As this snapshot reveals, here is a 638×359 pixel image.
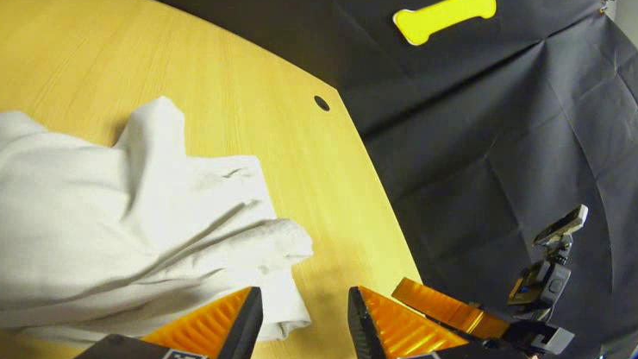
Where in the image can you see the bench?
(121,49)

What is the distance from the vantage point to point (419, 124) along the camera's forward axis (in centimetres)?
80.4

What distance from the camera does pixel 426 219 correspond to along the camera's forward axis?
3.304ft

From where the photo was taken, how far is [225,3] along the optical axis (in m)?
0.35

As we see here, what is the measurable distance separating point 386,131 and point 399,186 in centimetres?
30.1

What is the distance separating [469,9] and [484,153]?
68.4cm

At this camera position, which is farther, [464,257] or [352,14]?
[464,257]

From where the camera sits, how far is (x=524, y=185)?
2.878 ft

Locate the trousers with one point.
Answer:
(103, 230)

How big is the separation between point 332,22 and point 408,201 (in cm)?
80.6

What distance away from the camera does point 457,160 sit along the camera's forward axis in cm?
96.6

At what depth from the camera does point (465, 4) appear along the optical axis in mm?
393

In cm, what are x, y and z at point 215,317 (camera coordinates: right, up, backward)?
(-4.4, -6.8, -9.9)

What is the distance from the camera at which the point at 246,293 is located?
12.8 cm

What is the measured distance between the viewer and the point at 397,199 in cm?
104.9

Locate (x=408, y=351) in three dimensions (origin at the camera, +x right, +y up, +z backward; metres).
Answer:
(0.032, -0.070, -0.077)

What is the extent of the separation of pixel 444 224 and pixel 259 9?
99.4 centimetres
